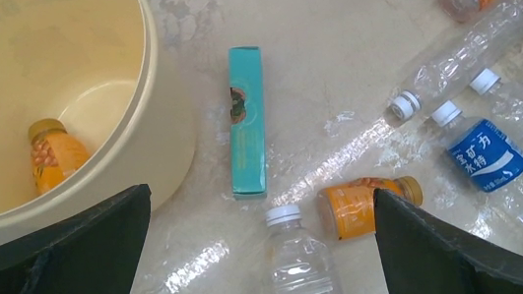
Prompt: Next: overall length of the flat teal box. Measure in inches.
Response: 7

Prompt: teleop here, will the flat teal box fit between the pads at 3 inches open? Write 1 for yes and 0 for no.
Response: 1

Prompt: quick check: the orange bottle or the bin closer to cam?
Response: bin

